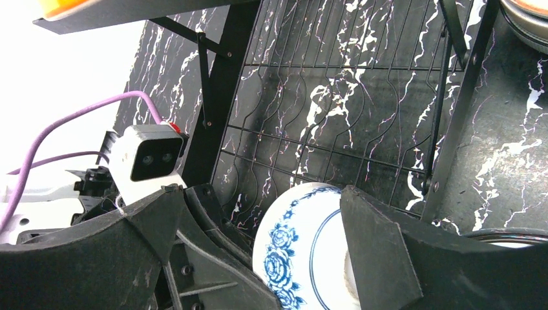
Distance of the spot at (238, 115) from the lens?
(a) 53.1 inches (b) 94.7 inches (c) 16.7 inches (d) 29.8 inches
(c) 16.7 inches
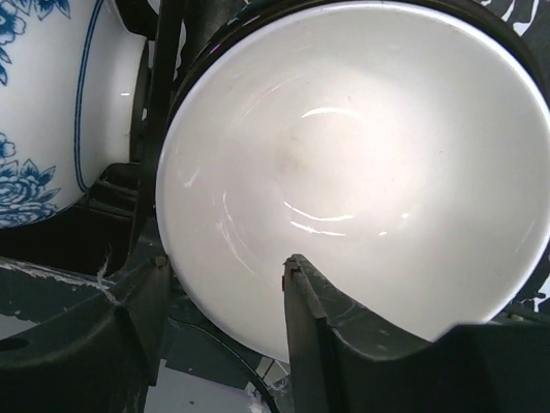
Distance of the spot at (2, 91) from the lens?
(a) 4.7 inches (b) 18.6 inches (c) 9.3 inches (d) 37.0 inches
(a) 4.7 inches
